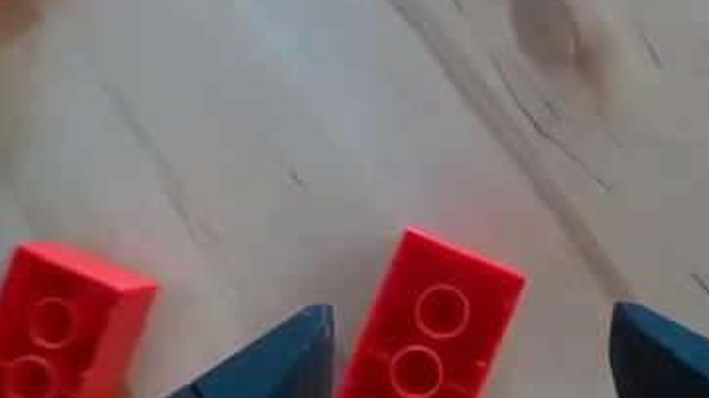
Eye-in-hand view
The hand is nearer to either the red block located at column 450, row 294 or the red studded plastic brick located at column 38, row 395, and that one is the red block.
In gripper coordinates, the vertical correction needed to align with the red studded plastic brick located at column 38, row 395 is 0.043 m down.
